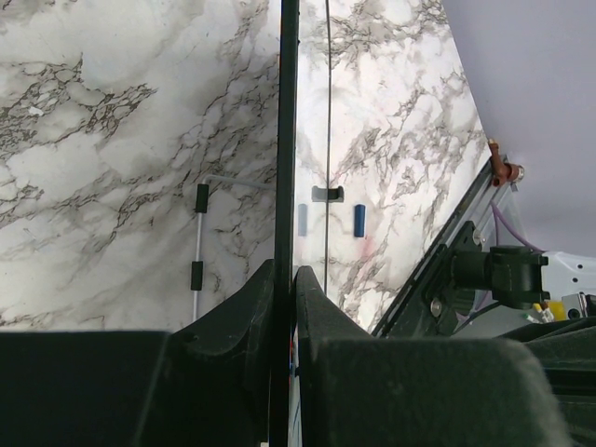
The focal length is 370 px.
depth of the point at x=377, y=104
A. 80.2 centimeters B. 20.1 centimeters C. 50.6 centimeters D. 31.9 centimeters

C. 50.6 centimeters

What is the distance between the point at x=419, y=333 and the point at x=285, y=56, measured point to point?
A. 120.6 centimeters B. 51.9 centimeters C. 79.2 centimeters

B. 51.9 centimeters

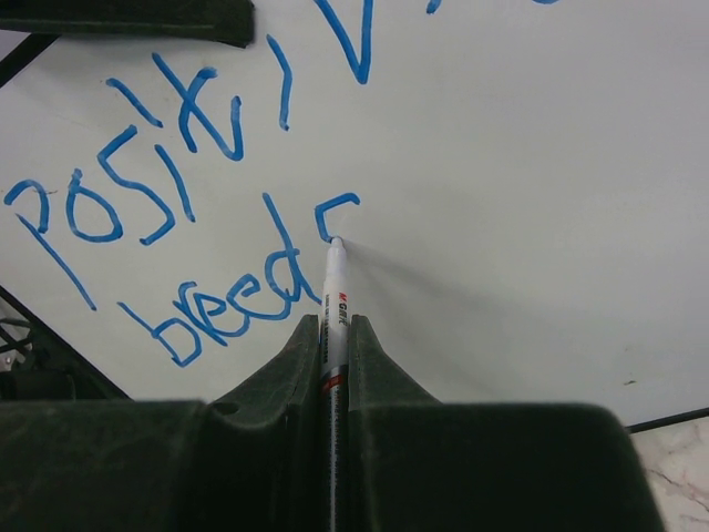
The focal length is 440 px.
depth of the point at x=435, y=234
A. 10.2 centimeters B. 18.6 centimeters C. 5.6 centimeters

B. 18.6 centimeters

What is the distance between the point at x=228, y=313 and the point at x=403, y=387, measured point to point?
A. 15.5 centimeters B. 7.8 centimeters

A. 15.5 centimeters

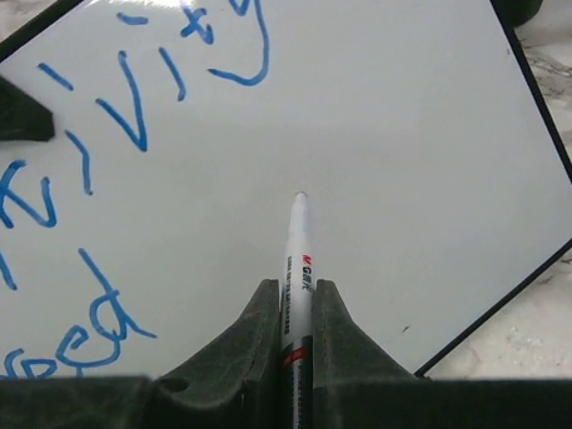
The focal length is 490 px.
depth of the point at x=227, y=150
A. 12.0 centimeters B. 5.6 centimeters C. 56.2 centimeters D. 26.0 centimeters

D. 26.0 centimeters

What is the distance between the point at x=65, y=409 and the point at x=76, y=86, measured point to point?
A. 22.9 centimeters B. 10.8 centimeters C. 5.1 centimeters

A. 22.9 centimeters

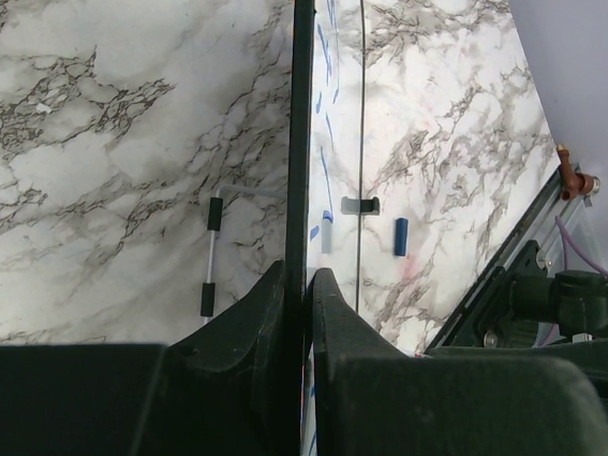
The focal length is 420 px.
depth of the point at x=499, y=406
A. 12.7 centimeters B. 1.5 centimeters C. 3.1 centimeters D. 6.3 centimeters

C. 3.1 centimeters

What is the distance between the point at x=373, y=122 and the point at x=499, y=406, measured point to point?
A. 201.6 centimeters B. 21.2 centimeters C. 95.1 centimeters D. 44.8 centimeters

D. 44.8 centimeters

